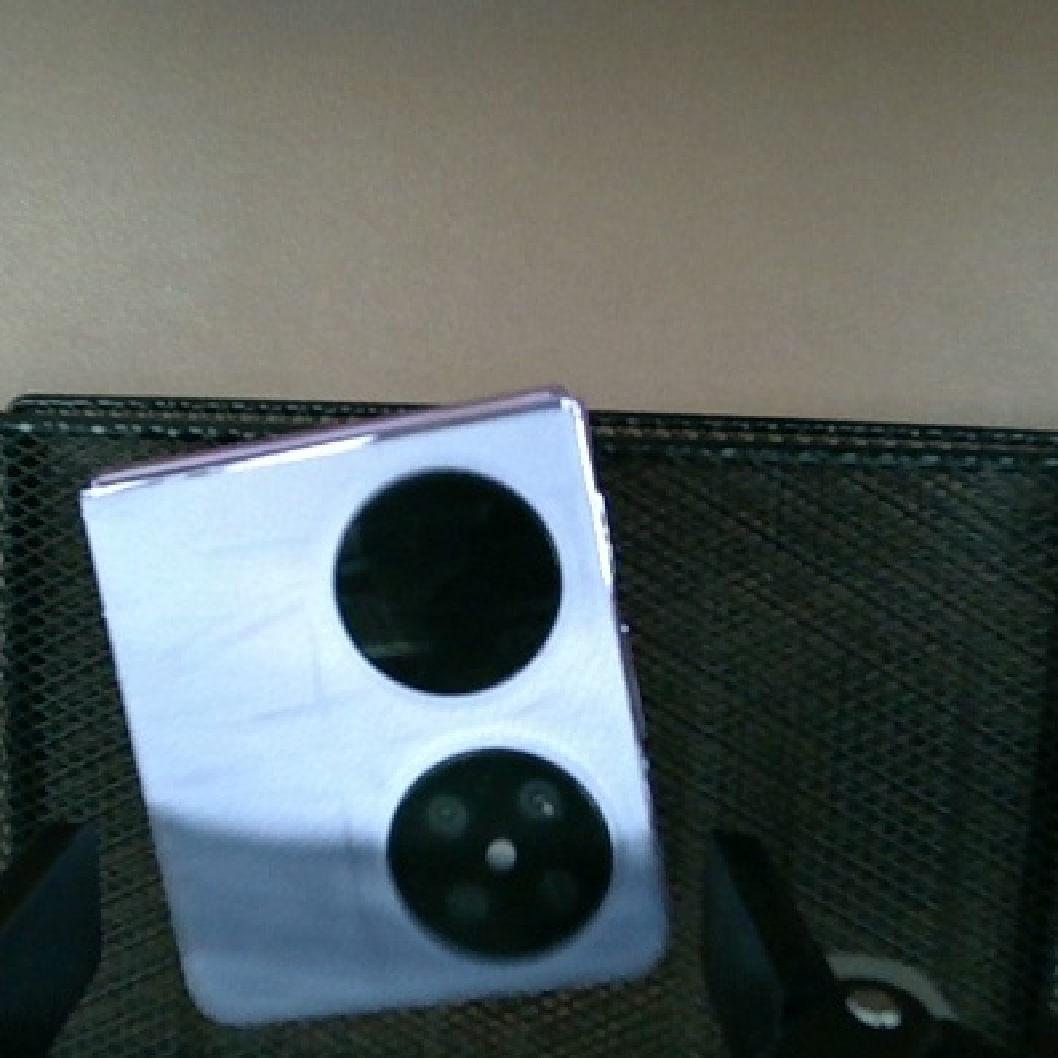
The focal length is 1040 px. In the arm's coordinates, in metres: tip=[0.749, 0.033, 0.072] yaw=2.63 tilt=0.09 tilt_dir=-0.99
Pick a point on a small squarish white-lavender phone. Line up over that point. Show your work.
Small squarish white-lavender phone: pixel (369, 638)
Spot straight below the gripper: (410, 856)
Offset right in the image ≈ -0.003 m
Offset up in the image ≈ 0.040 m
Image right, in the arm's axes = (cos(yaw), sin(yaw)) = (cos(2.63), sin(2.63)) = (-0.872, 0.490)
Image up, in the arm's axes = (-sin(yaw), cos(yaw)) = (-0.490, -0.872)
Move = offset right × image right + offset up × image up = -0.003 × (-0.872, 0.490) + 0.040 × (-0.490, -0.872) = (-0.017, -0.036) m
New position = tip + move = (0.749, 0.033) + (-0.017, -0.036) = (0.732, -0.003) m
Length of the move = √((-0.017)² + (-0.036)²) = 0.040 m
Lined up before the move (within 0.02 m)? 0.040 ≥ 0.02, so no
